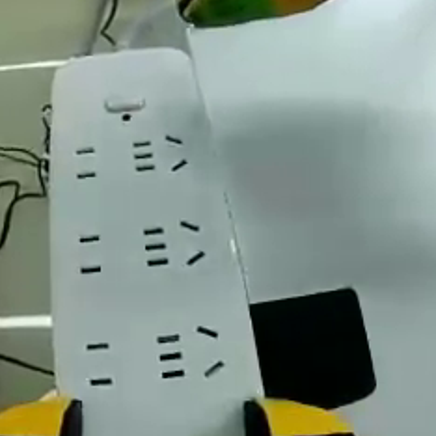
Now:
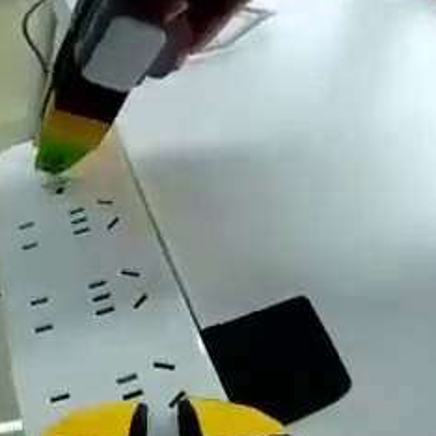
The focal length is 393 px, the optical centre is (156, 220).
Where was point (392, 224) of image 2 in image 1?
out of view
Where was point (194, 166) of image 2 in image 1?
[268, 122]
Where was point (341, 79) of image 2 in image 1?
[423, 60]
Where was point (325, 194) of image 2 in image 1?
[391, 182]
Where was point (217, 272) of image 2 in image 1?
[274, 243]
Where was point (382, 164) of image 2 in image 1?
out of view
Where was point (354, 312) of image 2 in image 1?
[394, 313]
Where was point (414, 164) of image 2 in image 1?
out of view
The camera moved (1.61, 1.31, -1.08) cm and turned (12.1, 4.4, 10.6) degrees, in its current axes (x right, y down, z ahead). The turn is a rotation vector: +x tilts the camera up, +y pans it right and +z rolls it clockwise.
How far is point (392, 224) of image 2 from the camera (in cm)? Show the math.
Match in image 1: out of view, so can't triangulate
Depth by eye ≈ 20.9 cm
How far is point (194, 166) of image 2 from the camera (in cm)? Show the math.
Match in image 1: (268, 122)
Lens distortion: too large to triangulate
Depth by eye ≈ 22.3 cm
